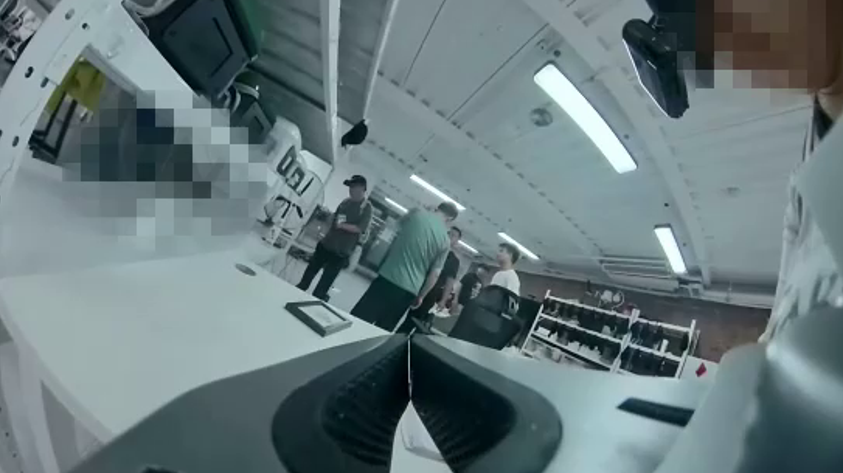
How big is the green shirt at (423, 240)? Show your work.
Actual span ≈ 64.3 cm
Edge pixels: (401, 287), (436, 213)
Apparent span = √((436 − 401)² + (287 − 213)²) = 82 px
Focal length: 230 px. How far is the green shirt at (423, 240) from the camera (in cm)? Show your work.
Distance from the camera = focal length × actual span ÷ apparent span = 230 × 64.3 ÷ 82 = 180.4 cm
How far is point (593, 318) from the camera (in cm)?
330.5
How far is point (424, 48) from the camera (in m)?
2.028
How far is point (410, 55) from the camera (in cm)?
218.4
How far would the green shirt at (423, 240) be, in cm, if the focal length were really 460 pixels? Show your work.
Distance from the camera = focal length × actual span ÷ apparent span = 460 × 64.3 ÷ 82 = 360.7 cm
